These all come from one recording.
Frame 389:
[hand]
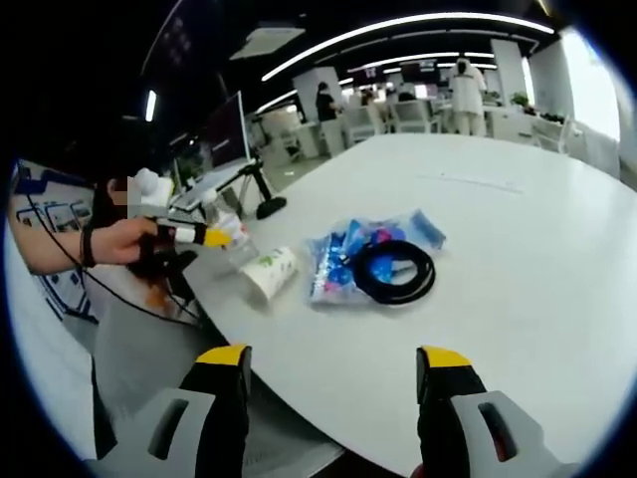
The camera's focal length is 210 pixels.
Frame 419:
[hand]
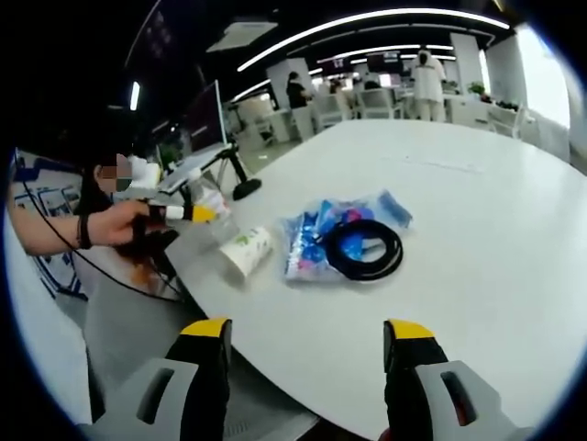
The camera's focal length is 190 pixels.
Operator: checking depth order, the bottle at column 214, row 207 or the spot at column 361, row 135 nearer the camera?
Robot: The bottle at column 214, row 207.
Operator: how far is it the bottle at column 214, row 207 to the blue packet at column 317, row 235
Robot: 7.7 inches.
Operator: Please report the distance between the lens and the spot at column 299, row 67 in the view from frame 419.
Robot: 123.5 inches.
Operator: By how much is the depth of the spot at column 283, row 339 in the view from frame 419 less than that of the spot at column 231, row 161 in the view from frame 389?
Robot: 16.4 inches.
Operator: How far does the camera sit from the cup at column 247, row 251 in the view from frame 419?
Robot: 11.3 inches.
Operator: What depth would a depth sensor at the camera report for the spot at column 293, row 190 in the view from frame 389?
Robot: 26.9 inches.
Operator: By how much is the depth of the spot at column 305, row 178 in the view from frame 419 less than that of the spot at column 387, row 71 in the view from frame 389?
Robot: 71.5 inches.
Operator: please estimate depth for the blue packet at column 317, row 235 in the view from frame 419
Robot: 11.4 inches.
